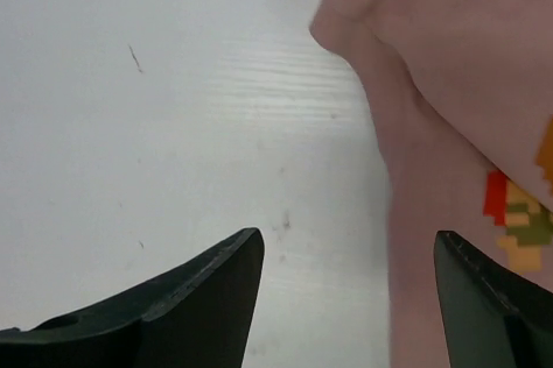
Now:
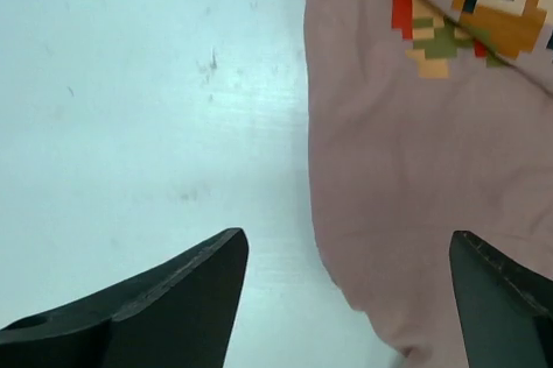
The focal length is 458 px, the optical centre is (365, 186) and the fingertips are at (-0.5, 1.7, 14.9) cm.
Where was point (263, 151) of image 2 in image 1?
[337, 312]
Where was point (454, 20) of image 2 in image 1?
out of view
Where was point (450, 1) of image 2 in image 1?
out of view
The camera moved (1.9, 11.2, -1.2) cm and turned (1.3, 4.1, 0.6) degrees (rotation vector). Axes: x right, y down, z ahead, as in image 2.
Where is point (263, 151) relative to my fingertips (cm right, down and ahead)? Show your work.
Same point in image 1: (337, 312)
Lens distortion: small
Corrected for the turn = (337, 312) rotated by (-1.3, -4.1, -0.6) degrees = (305, 325)
Shift in y = 325 - 151 = 174 px
Pixels from centre = 325 - 186 = 139 px
Depth = (focal length · move down - pixels from centre · move ahead) / shift = (458 · 11.2 - 139 · (-1.2)) / 174 = (5129.6 - (-166.8)) / 174 = 5296.4 / 174 = 30.4 cm
Right of the camera = (x - centre x) · depth / focal length = (263 - 365) · 30.4 / 458 = -6.8 cm
Down from the camera = (y - centre y) · depth / focal length = (151 - 186) · 30.4 / 458 = -2.3 cm
From the fingertips = (right, down, depth) - fingertips = (-6.8, -2.3, 30.4) - (-0.5, 1.7, 14.9) = (-6.3, -4.0, 15.5) cm
Is that point where the fingertips would close? no
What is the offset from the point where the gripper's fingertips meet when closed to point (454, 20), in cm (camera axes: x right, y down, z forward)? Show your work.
Same point in image 1: out of view, so can't triangulate
Depth by eye ≈ 29.1 cm
Right of the camera ≈ 5.7 cm
Down from the camera ≈ -10.7 cm
From the fingertips = (right, down, depth) - fingertips = (5.7, -10.7, 29.1) - (-0.5, 1.7, 14.9) = (6.2, -12.4, 14.2) cm
Is that point where the fingertips would close? no
